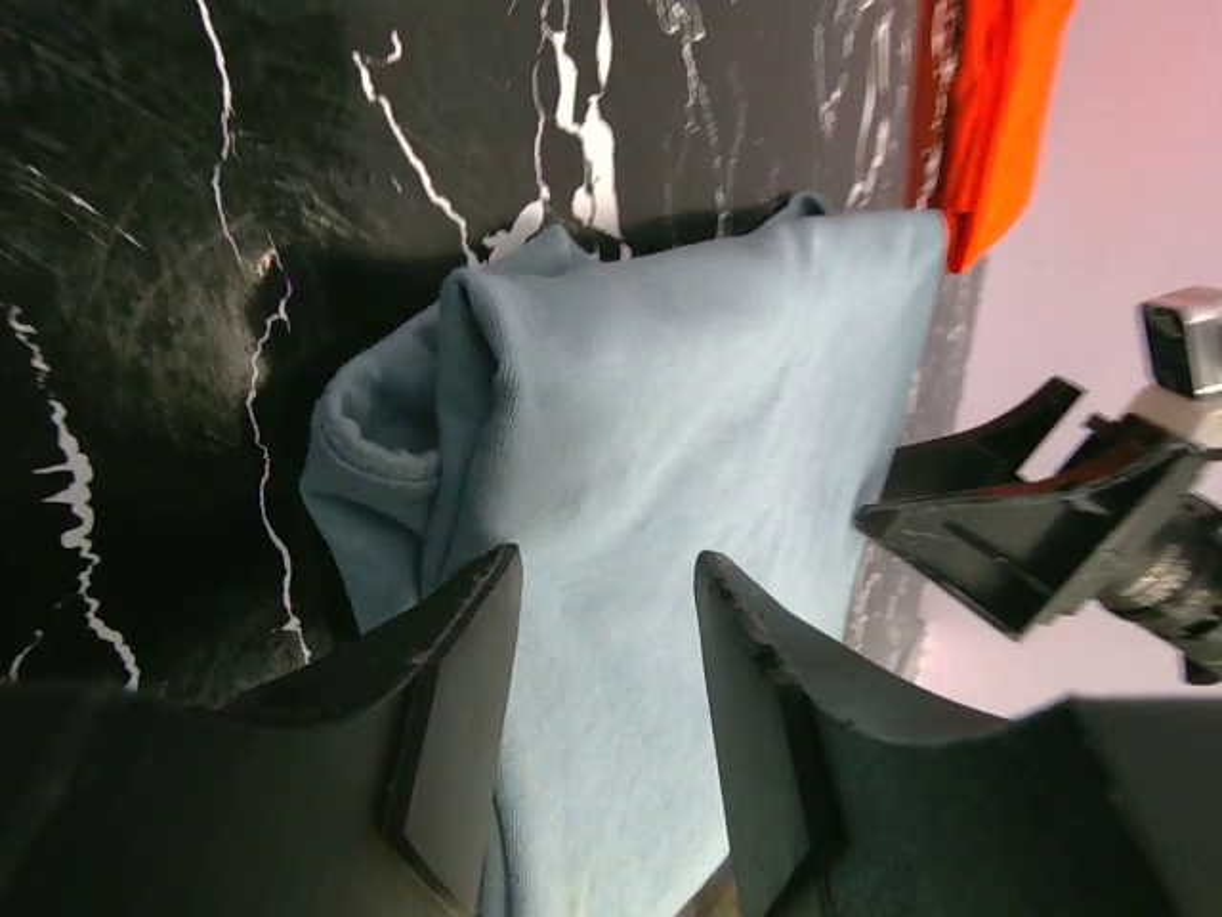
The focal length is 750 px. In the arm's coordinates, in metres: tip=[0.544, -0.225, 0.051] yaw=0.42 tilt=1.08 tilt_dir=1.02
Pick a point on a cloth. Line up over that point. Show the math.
Cloth: pixel (621, 419)
Where the gripper would land: (558, 547)
Gap right in the picture ≈ 0.012 m
Gap up in the picture ≈ 0.026 m
Picture right, in the arm's axes = (cos(yaw), sin(yaw)) = (cos(0.42), sin(0.42)) = (0.913, 0.408)
Picture up, in the arm's axes = (-sin(yaw), cos(yaw)) = (-0.408, 0.913)
Move = gap right × picture right + gap up × picture up = 0.012 × (0.913, 0.408) + 0.026 × (-0.408, 0.913) = (0.000, 0.029) m
Goal = tip + move = (0.544, -0.225) + (0.000, 0.029) = (0.544, -0.196) m
Length of the move = √(0.000² + 0.029²) = 0.029 m
Lined up to begin with (within 0.02 m)? 0.029 ≥ 0.02, so no
